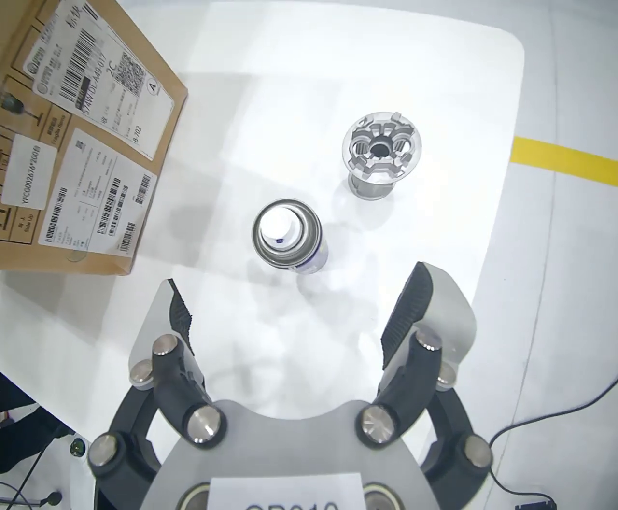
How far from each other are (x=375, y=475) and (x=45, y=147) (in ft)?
0.929

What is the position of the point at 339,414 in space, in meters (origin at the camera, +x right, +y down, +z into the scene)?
(0.011, 0.043, 0.064)

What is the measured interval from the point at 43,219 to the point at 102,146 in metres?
0.082

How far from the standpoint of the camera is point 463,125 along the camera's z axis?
0.719 feet

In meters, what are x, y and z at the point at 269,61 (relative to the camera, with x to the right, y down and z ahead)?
(-0.036, -0.235, 0.267)

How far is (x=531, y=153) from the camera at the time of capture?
0.712 m

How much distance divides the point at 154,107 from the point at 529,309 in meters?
1.004

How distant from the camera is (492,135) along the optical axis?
0.700ft

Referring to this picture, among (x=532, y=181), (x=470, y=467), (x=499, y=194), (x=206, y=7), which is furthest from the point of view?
(x=532, y=181)

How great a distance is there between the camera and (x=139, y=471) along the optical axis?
6.2 cm

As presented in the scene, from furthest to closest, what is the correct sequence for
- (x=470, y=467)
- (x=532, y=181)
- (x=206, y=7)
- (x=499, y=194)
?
(x=532, y=181) → (x=206, y=7) → (x=499, y=194) → (x=470, y=467)

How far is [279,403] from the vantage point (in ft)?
0.781

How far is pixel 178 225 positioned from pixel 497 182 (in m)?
0.339

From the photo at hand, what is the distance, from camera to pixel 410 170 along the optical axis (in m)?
0.170

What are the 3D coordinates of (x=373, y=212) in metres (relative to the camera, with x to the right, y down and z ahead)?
(0.073, -0.043, 0.231)

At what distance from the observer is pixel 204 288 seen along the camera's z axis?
26.3 cm

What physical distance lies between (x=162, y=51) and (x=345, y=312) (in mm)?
418

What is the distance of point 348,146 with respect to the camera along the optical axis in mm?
180

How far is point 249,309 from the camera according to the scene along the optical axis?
25.1cm

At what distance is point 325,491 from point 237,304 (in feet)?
0.702

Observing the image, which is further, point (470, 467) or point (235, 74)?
point (235, 74)

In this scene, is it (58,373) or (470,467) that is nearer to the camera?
(470,467)
